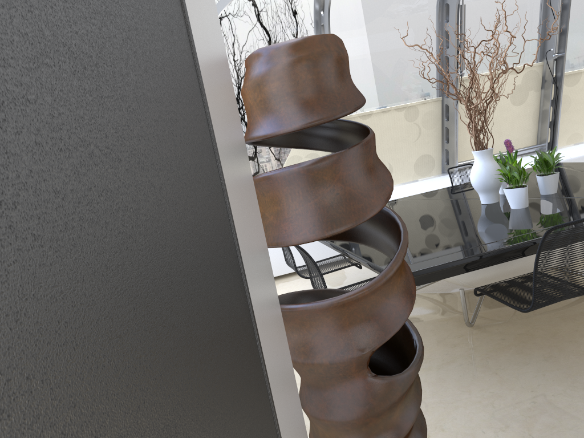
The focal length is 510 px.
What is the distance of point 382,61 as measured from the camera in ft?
20.0

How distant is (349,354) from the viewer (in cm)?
144

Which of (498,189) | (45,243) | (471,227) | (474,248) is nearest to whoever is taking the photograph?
(45,243)

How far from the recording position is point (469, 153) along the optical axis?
22.4ft

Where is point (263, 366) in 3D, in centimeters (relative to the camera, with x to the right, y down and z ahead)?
(-3, 17, 57)

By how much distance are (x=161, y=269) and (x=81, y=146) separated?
10cm

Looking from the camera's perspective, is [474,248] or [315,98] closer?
[315,98]

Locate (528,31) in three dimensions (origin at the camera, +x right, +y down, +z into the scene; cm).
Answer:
(301, -239, 645)

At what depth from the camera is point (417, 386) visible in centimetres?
163

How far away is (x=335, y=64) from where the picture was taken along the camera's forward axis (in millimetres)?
1429

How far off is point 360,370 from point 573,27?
685cm

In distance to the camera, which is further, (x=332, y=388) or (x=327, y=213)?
(x=332, y=388)

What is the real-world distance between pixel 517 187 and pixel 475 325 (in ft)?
3.44

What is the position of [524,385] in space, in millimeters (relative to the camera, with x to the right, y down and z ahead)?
(1281, 914, 2781)

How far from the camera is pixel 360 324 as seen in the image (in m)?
1.45

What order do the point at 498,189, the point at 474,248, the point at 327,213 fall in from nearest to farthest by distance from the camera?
the point at 327,213, the point at 474,248, the point at 498,189

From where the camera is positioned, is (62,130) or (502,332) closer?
(62,130)

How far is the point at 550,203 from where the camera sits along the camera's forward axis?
3604 millimetres

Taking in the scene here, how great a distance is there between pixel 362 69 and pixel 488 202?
8.92 feet

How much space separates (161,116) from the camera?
37cm

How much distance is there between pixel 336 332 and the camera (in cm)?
145

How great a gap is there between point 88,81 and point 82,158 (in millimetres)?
47

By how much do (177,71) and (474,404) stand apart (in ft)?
8.99
